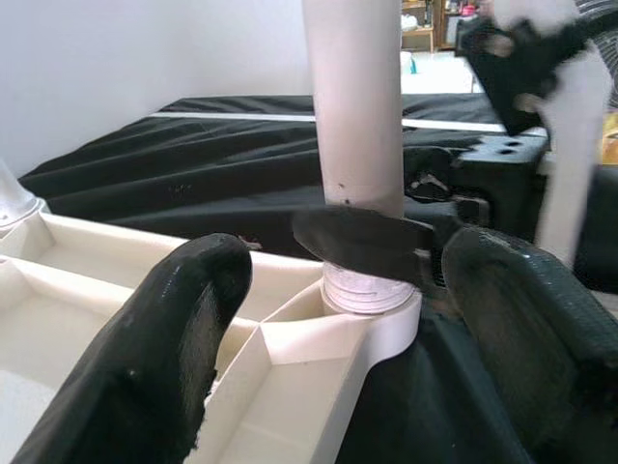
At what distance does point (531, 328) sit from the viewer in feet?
0.213

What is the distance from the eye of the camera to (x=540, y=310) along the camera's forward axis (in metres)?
0.064

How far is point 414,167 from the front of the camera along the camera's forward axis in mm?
171

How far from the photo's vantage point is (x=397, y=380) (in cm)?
23.6

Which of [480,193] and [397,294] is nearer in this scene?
[480,193]

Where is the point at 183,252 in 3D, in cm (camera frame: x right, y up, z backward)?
(-2.6, -0.4, -8.1)

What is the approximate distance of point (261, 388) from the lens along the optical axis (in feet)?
0.706

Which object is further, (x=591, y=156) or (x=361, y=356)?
(x=361, y=356)

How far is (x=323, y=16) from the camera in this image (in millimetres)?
157

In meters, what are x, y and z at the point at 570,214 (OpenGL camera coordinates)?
(0.085, 0.006, -0.132)

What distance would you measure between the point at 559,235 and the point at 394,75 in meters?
0.088

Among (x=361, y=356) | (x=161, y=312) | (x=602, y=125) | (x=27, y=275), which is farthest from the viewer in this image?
(x=27, y=275)

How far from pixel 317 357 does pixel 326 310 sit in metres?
0.027

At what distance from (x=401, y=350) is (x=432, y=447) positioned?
0.057 metres

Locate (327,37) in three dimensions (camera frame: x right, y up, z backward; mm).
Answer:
(6, 78, -159)

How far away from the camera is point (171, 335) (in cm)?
6.3

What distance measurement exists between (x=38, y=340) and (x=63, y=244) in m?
0.094

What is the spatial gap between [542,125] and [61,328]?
0.327 metres

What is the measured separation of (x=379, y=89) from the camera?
163mm

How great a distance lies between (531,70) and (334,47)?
75 mm

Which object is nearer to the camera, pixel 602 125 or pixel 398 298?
pixel 602 125

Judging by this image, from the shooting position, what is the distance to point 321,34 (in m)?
0.160

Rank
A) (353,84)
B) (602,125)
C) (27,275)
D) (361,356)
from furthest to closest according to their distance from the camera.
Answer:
(27,275)
(361,356)
(353,84)
(602,125)
